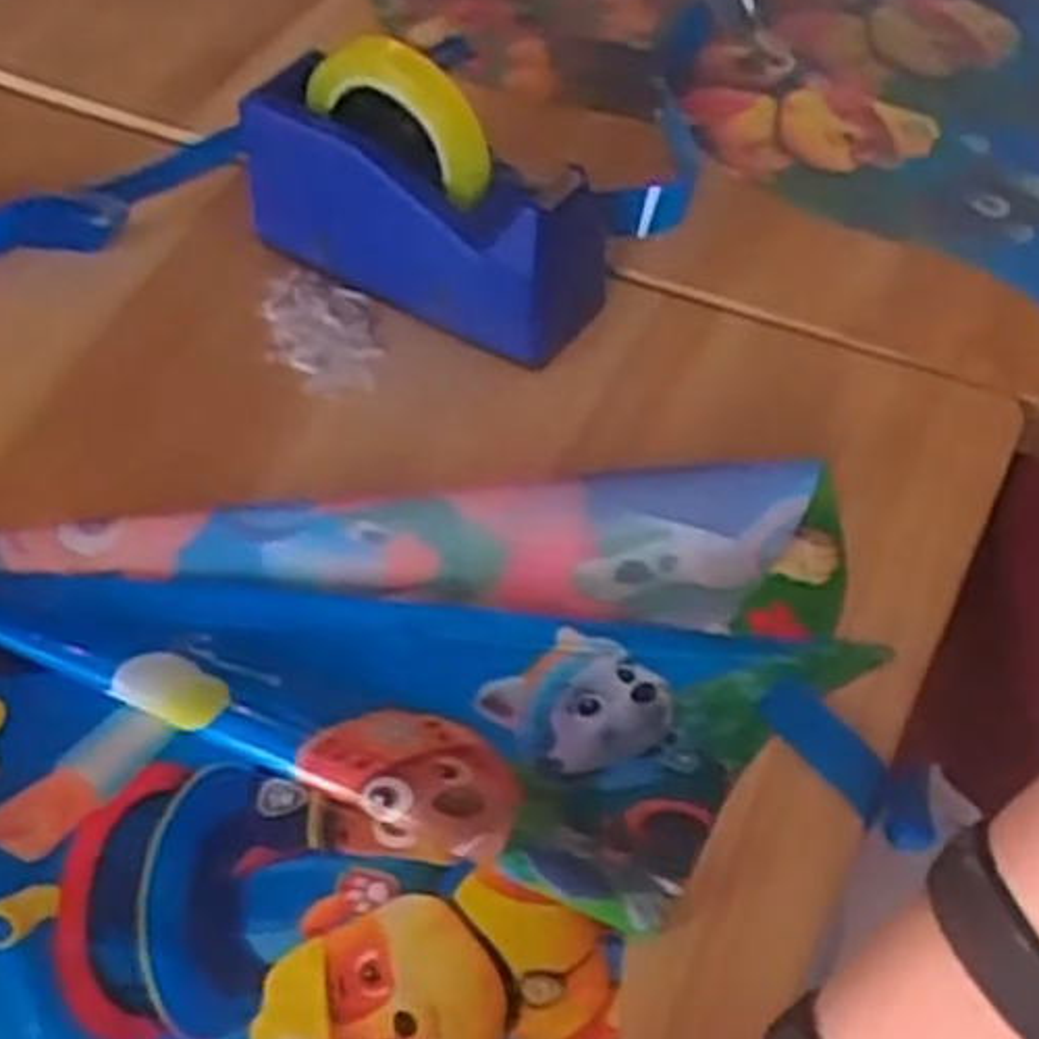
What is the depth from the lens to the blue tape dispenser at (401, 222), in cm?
77.8
